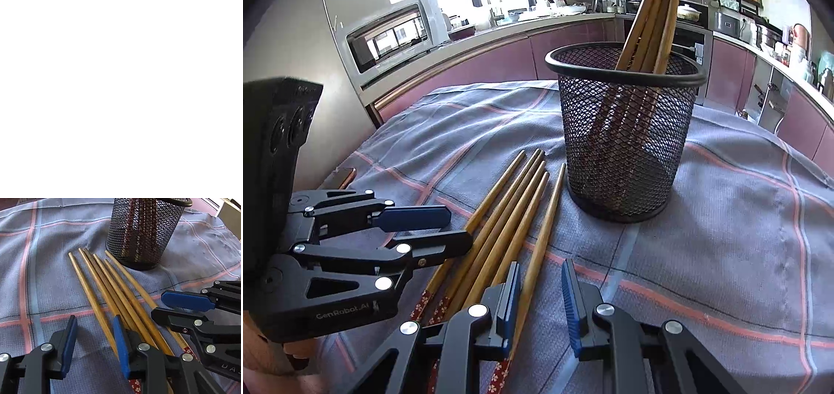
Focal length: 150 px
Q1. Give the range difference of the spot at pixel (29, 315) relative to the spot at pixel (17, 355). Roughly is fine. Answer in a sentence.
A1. The depth gap between the spot at pixel (17, 355) and the farther spot at pixel (29, 315) is 2 cm.

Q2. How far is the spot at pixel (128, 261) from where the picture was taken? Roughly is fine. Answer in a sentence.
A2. The spot at pixel (128, 261) has a depth from the camera of 18 cm.

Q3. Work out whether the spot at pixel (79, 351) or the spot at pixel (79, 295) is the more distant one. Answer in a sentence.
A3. Of the spot at pixel (79, 351) and the spot at pixel (79, 295), the camera is farther from the spot at pixel (79, 295).

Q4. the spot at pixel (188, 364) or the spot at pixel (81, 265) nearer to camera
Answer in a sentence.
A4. Comparing the spot at pixel (188, 364) with the spot at pixel (81, 265), the nearer to the camera is the spot at pixel (188, 364).

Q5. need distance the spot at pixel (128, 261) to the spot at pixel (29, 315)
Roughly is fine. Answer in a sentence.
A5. Taking depth into account, the spot at pixel (128, 261) and the spot at pixel (29, 315) are 13 cm apart.

